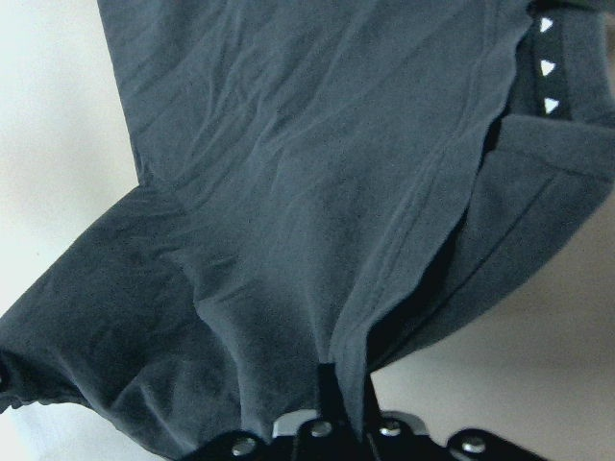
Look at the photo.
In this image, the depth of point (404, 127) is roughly 0.218 meters.
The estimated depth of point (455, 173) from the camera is 0.189 meters.
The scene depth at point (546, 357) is 0.233 meters.
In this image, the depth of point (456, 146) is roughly 0.193 meters.
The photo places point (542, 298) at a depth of 0.231 meters.
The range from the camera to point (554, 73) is 0.177 meters.
